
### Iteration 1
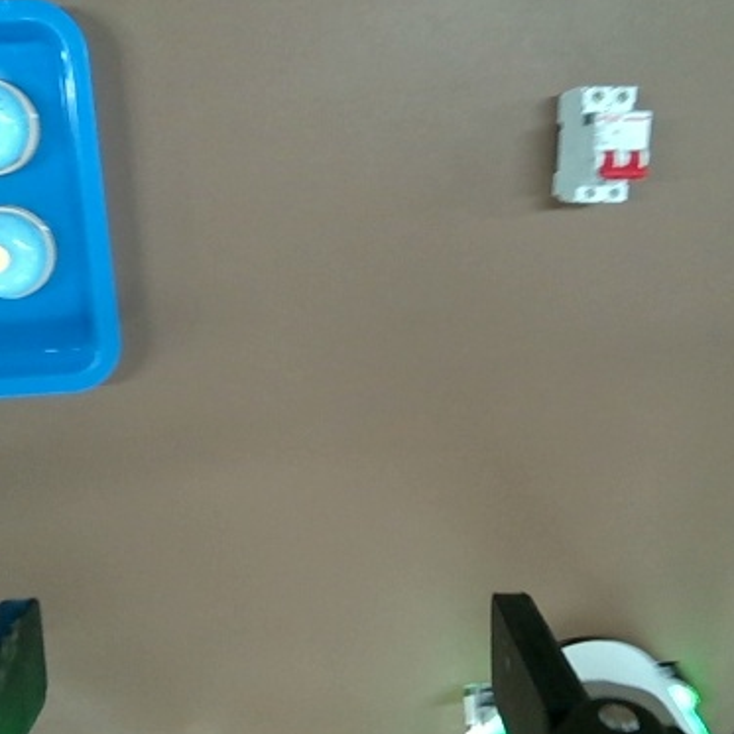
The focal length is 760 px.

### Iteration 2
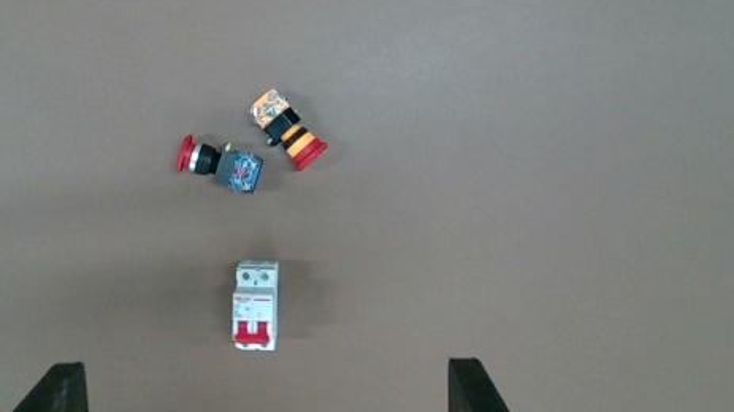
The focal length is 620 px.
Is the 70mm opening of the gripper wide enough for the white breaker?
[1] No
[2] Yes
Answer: 2
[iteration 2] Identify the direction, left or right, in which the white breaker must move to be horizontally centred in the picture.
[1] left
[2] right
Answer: 2
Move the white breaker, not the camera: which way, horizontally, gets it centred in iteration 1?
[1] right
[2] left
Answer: 2
